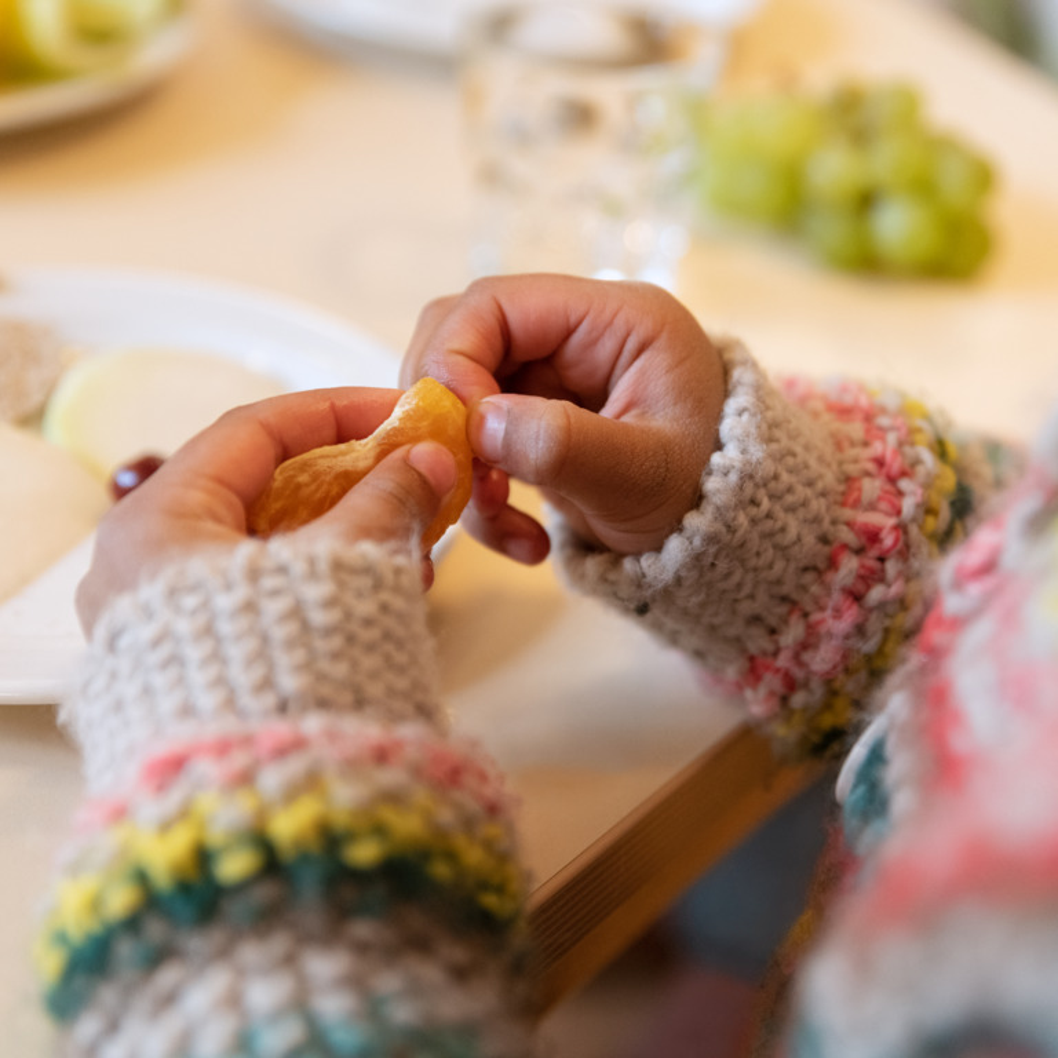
(1) What's the depth to the bunch of grapes? In inches, please. Leave out the unit.
Solution: 24.9
